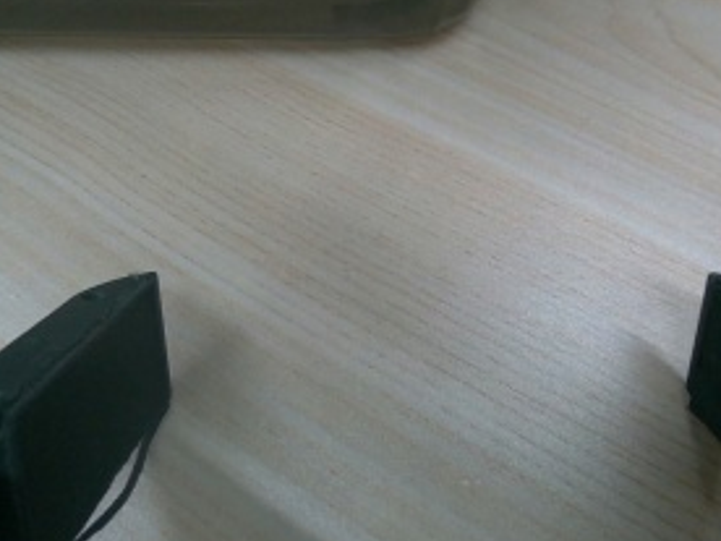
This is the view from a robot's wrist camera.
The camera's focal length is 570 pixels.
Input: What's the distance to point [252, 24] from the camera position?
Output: 139 millimeters
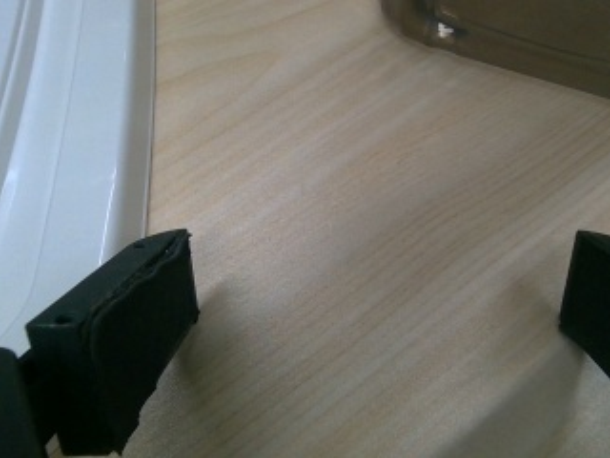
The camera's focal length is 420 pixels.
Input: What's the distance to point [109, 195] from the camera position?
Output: 119 millimeters
